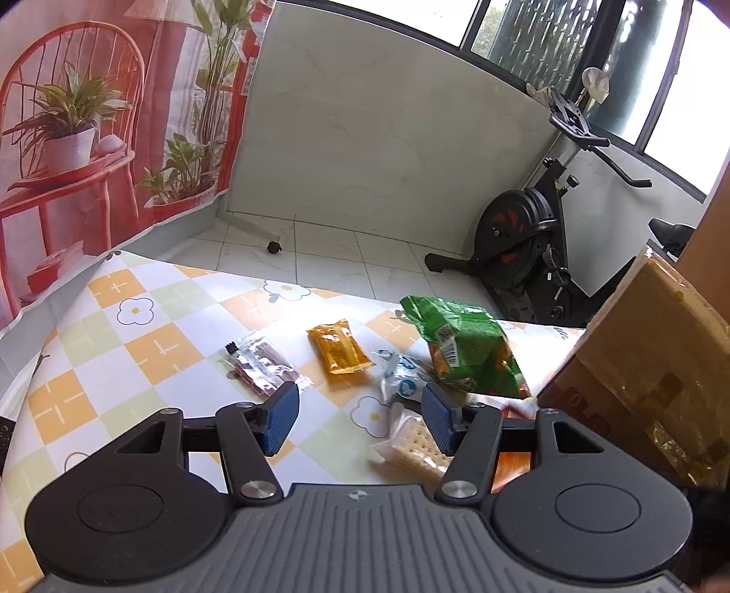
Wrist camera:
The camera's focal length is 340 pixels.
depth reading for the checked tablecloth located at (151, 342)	10.1 inches
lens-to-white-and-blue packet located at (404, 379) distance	11.0 inches
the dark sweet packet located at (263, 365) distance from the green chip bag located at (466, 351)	6.9 inches
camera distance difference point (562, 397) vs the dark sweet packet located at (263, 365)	2.2 inches
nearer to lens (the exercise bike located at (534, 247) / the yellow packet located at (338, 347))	the yellow packet
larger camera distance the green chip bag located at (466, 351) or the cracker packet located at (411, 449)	the green chip bag
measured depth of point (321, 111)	48.2 inches
